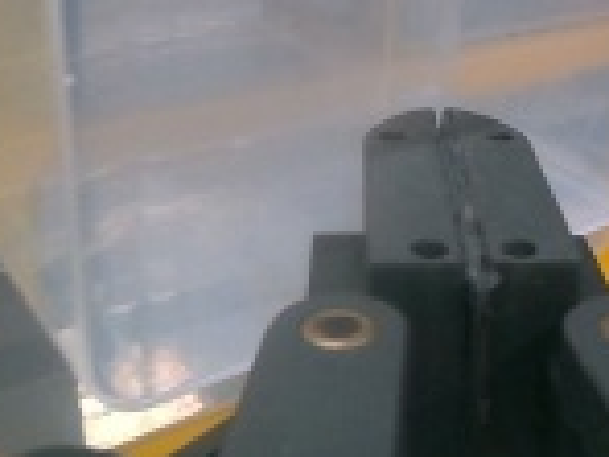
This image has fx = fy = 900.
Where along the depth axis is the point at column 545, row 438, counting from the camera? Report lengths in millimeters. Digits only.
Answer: 86
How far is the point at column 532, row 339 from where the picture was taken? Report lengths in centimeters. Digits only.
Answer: 8.5
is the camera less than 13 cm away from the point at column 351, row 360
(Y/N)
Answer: Y
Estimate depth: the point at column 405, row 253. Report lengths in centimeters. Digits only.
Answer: 8.7
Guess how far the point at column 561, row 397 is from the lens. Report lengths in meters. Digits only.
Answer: 0.076
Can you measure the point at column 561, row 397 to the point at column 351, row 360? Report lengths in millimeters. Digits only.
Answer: 19
